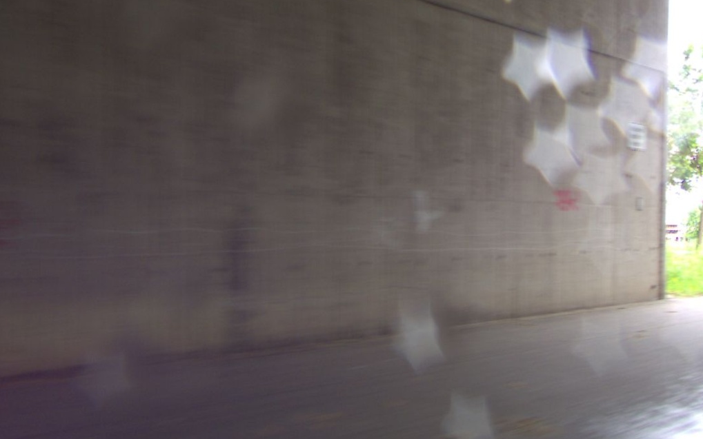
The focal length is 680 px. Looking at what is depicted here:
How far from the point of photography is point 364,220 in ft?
25.5

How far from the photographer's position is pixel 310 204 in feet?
23.9

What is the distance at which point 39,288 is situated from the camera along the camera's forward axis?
18.2 ft

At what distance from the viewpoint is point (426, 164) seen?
27.6 ft

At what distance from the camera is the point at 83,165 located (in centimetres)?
576

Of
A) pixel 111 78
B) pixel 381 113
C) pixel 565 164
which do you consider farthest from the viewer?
pixel 565 164

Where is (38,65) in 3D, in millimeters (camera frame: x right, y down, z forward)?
(-2520, -1198, 5519)

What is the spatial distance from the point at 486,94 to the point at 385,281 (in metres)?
2.90

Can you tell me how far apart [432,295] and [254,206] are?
9.19 feet

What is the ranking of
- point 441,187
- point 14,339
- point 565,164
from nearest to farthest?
point 14,339, point 441,187, point 565,164

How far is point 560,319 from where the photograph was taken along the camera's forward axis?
9264 millimetres

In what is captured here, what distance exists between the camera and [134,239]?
19.9 feet

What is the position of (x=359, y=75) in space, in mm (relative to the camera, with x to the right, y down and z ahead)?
(86, -1557, 7709)

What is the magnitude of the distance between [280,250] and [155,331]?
151cm

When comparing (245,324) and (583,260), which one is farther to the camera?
(583,260)

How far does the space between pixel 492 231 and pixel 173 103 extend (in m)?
4.74

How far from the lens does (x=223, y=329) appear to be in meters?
6.63

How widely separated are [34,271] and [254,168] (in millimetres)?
2260

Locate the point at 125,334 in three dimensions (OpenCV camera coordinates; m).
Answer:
(-1.98, 0.98, 6.01)

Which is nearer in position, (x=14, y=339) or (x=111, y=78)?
(x=14, y=339)

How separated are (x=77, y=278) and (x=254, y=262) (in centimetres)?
173

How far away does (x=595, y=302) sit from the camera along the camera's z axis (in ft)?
35.7
